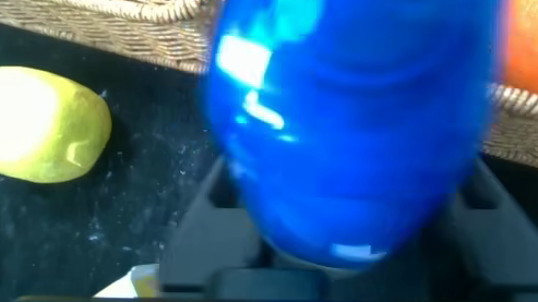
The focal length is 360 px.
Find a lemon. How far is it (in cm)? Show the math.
Position in the image: (34, 123)
Endpoints: (25, 180), (46, 71)
Apparent span = √((46 - 25)² + (180 - 71)²) = 111 px
Physical span ≈ 5.9 cm
Depth = focal length · physical span / apparent span = 360 · 5.9 / 111 = 19.1 cm
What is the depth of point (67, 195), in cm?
21.4
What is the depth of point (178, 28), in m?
0.179
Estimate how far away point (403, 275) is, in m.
0.175
